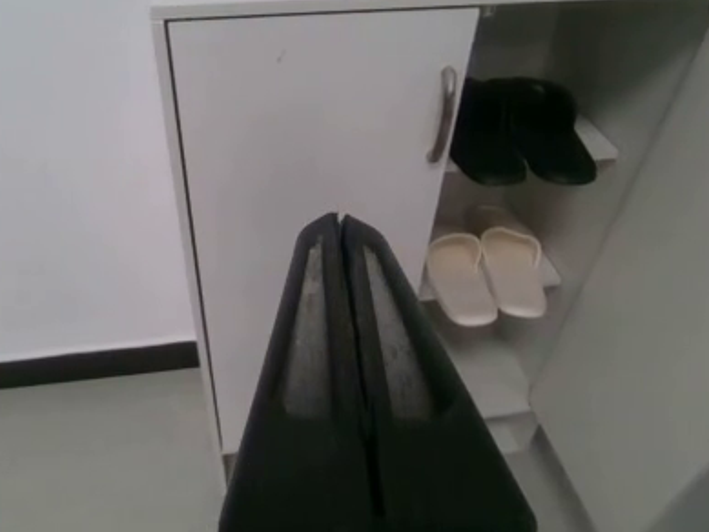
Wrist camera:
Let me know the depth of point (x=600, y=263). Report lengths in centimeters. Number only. 80.4
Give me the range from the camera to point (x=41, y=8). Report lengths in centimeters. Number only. 66.5
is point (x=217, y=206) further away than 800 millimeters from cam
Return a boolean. false
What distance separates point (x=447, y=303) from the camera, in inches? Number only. 32.3
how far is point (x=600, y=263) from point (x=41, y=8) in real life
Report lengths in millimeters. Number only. 756
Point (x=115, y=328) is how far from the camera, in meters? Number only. 1.036
